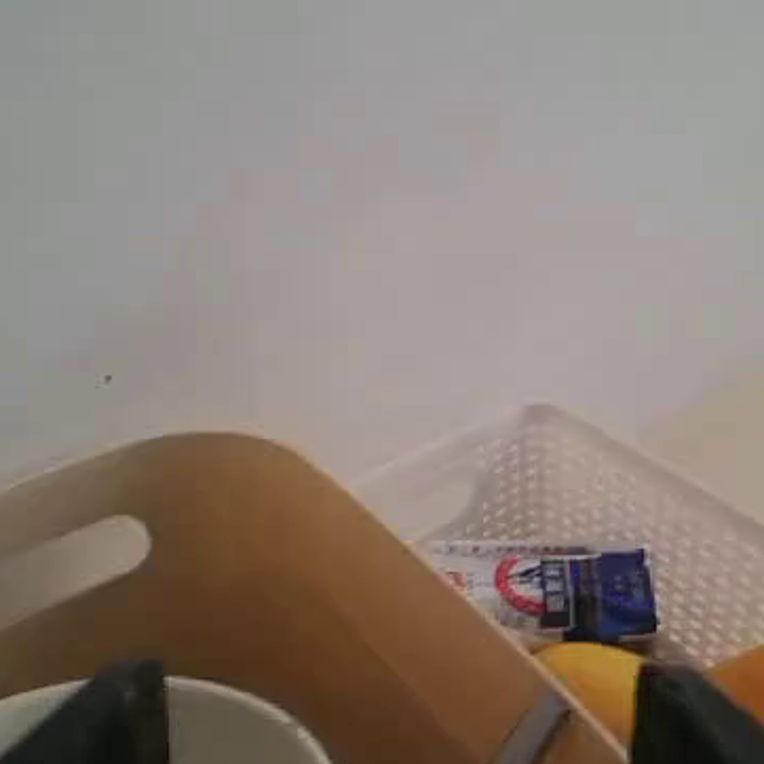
**Question:** If you push the cream bin at pixel x=41, y=573 toward the centre of the photo, on which side of it are you, left or right? Answer in JSON.
**Answer:** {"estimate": "left"}

**Question:** Say someone nudges the lemon at pixel x=589, y=680 straight away from the middle of the picture. Would it slide left or right? Answer in JSON.
**Answer:** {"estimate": "right"}

